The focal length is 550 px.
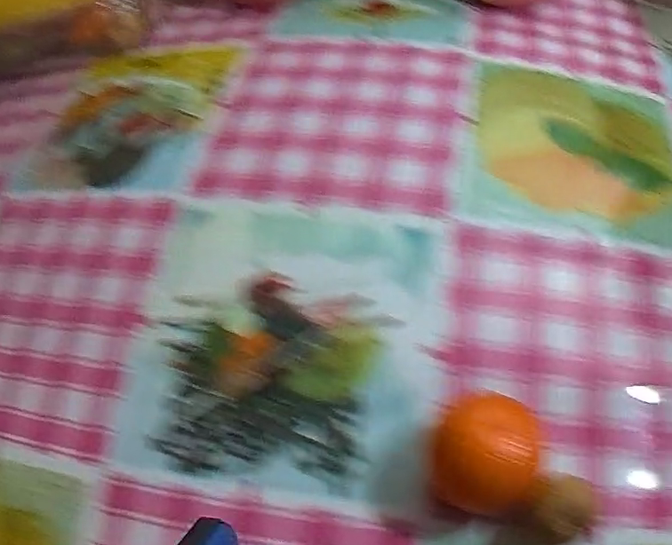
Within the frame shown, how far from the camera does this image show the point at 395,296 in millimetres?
213

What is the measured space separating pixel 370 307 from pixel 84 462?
5.11 inches

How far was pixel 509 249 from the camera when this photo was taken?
0.22 metres

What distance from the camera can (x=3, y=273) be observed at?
0.793 feet

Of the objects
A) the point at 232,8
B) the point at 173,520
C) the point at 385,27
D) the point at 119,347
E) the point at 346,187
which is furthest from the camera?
the point at 232,8

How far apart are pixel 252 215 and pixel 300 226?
0.02m

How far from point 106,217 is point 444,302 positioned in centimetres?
16.4

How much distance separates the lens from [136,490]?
183mm

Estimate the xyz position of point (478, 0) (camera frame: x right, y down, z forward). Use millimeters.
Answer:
(84, -186, 326)

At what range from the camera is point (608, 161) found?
0.24m

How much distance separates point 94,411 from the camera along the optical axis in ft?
0.66

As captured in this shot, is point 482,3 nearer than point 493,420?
No

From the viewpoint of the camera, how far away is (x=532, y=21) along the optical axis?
311 millimetres

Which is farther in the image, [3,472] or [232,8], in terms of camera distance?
[232,8]

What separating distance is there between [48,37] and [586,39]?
353mm

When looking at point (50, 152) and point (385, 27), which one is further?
point (385, 27)

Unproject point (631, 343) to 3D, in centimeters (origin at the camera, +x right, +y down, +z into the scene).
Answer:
(11.7, 2.6, 19.3)

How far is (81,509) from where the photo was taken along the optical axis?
0.18 m

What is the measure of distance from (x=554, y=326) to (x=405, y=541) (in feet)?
0.33

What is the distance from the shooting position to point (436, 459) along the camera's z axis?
156 mm

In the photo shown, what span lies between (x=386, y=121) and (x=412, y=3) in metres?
0.12

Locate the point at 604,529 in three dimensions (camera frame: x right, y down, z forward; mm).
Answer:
(92, 89, 158)

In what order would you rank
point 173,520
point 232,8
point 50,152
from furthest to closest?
point 232,8 > point 50,152 > point 173,520
